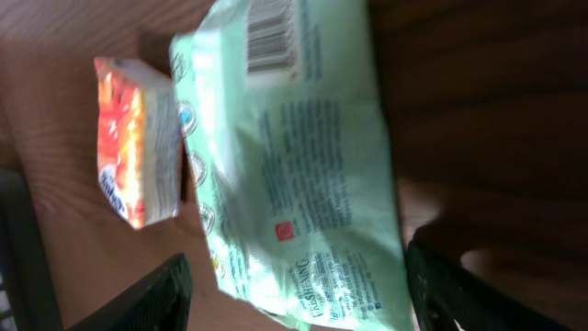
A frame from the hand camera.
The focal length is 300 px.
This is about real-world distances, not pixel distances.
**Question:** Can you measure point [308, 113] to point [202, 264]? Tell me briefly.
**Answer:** I get 12.5 centimeters.

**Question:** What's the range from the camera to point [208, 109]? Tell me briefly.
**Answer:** Around 9.3 centimeters.

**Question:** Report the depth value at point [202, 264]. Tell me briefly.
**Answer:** 17.1 centimeters, roughly.

